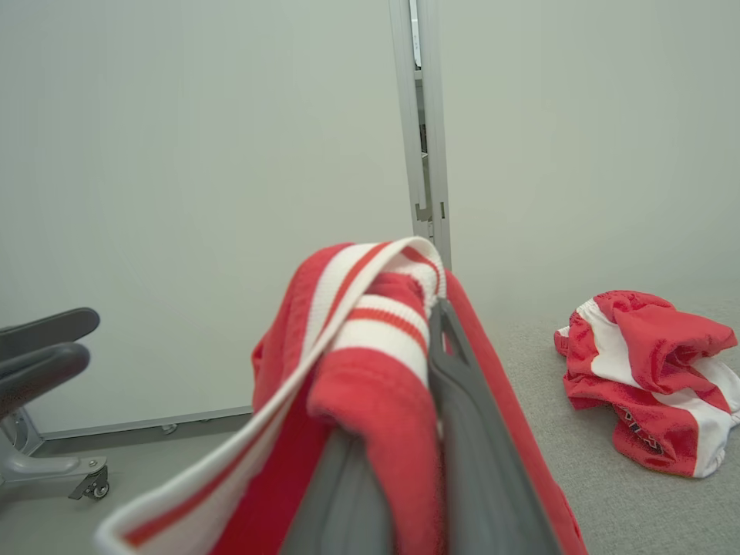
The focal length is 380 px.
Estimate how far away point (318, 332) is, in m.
0.09
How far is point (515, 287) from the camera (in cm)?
85.6
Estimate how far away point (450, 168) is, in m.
0.76
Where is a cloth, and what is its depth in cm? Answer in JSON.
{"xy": [640, 348], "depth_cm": 30.3}
